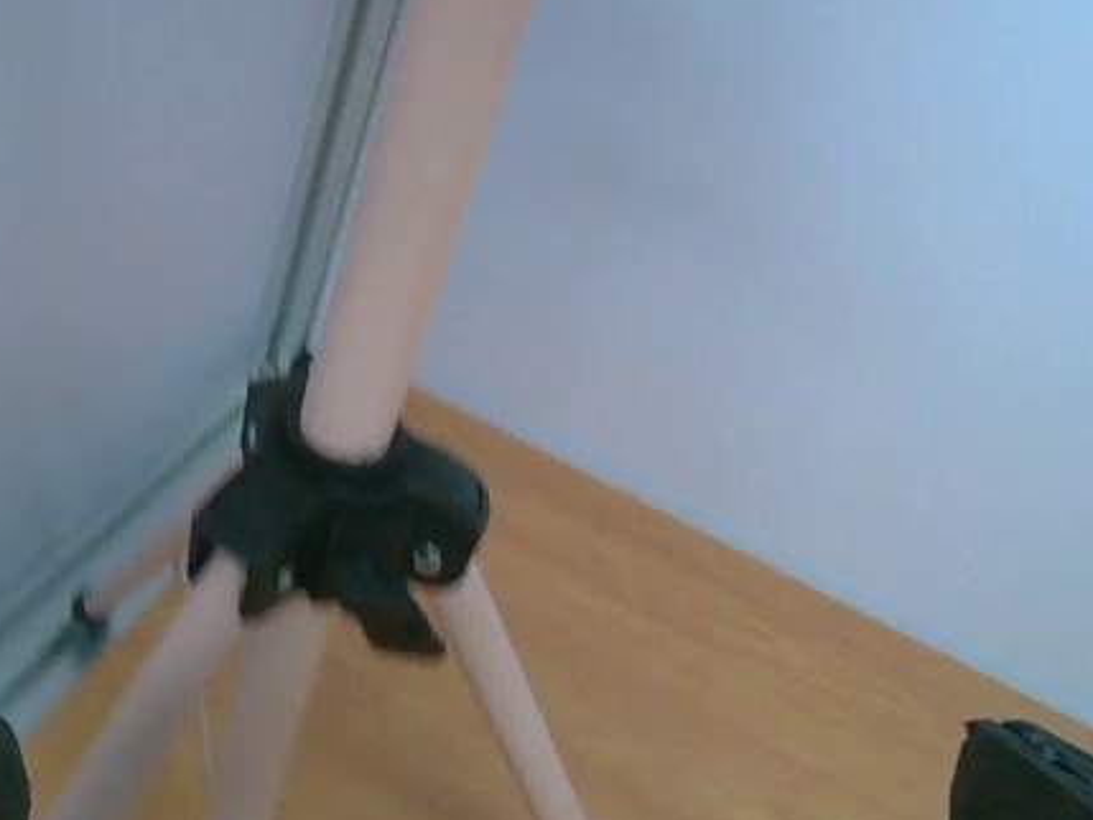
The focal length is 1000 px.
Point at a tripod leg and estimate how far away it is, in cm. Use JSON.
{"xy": [281, 650], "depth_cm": 22.1}
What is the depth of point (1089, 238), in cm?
50.2
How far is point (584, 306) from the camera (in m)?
0.620
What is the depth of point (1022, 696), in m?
0.642
